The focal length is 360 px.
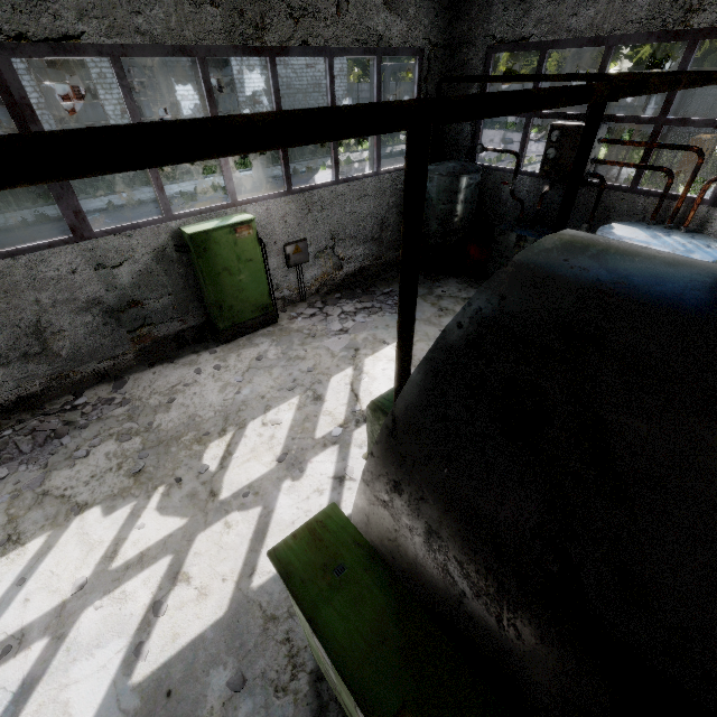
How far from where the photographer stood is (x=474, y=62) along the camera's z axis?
338 inches

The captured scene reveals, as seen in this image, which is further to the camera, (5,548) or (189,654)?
(5,548)

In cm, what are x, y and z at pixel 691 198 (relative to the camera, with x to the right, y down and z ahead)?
(624, -299, 671)

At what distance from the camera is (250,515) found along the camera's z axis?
16.0 feet

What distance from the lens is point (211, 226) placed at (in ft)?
22.1

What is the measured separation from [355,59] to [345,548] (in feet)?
230

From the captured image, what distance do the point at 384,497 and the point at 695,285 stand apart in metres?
2.10

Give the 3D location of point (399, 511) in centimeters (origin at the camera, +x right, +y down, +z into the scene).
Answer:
(25, 93, 218)

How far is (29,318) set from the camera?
5.99 metres

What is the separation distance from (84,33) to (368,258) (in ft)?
22.7

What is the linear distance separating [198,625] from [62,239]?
604 cm

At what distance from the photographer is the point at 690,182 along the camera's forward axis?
6.44 m

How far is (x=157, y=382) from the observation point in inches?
279

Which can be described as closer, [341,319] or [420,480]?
[420,480]

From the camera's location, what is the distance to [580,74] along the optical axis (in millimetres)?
6672

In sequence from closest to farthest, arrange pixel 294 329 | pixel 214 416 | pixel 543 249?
pixel 543 249 → pixel 214 416 → pixel 294 329

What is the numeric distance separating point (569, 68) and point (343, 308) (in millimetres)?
42254

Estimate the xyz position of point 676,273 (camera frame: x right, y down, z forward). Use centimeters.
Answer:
(178, -47, 201)

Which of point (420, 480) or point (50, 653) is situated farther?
point (50, 653)

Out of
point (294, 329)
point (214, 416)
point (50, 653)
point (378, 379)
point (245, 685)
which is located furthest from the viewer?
point (294, 329)

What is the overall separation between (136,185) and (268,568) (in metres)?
24.0

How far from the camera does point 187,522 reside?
4.83m

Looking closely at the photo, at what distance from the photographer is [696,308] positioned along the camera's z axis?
5.82ft
